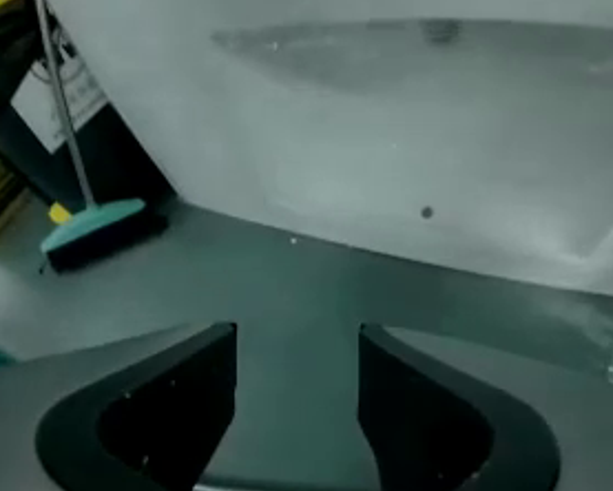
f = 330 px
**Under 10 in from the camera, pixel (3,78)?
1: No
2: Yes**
1

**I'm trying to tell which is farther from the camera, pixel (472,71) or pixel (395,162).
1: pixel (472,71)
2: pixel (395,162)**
2

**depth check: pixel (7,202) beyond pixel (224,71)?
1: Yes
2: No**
1

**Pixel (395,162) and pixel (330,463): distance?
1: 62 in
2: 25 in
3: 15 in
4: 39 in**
3

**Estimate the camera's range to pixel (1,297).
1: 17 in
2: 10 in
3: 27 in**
3

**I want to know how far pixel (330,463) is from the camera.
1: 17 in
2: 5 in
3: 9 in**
1

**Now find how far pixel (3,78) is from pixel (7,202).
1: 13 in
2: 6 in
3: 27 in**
3

